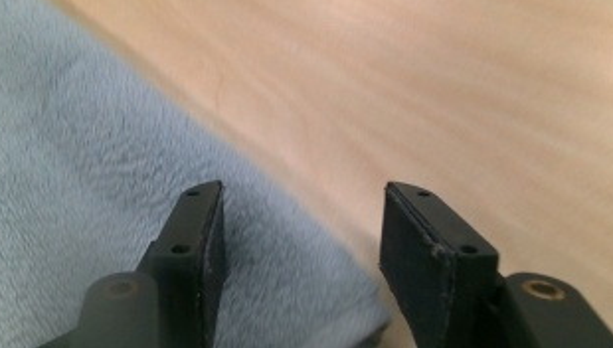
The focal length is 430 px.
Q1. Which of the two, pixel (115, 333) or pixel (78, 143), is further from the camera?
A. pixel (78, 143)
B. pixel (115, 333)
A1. A. pixel (78, 143)

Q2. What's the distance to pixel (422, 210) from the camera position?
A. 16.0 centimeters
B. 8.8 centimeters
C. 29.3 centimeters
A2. B. 8.8 centimeters

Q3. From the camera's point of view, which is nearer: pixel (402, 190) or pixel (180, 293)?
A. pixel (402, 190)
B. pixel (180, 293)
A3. B. pixel (180, 293)

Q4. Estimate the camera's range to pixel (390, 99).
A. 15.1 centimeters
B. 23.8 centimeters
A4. A. 15.1 centimeters

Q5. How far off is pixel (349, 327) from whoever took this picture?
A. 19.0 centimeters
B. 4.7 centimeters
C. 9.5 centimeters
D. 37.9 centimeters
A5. C. 9.5 centimeters

